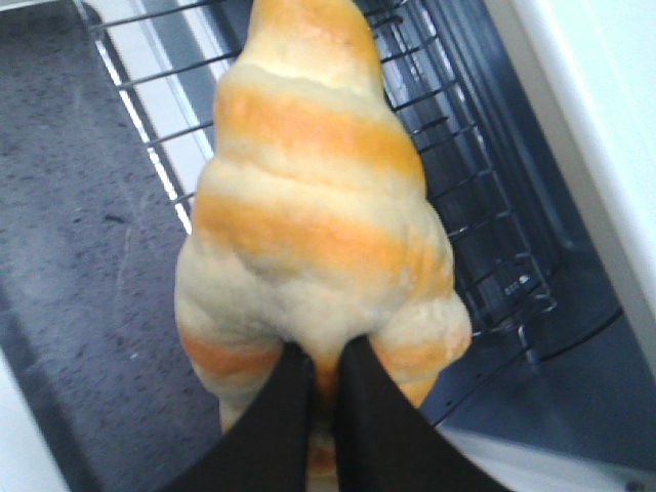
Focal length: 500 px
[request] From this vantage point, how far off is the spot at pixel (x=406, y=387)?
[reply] 0.115 metres.
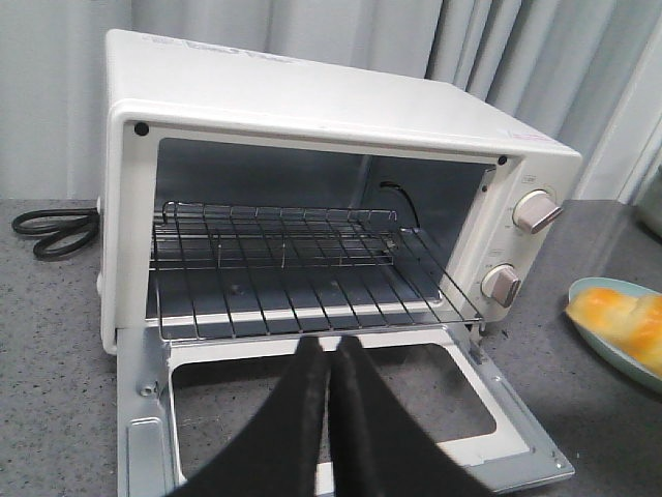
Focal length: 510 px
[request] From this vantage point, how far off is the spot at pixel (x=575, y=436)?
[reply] 0.423 metres.
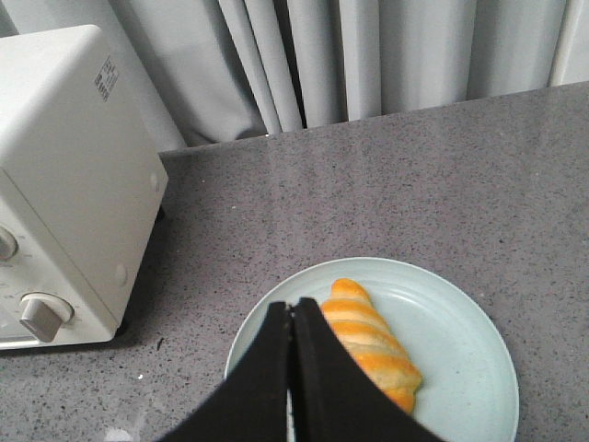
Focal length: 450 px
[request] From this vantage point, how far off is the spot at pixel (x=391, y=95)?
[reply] 0.585 metres.
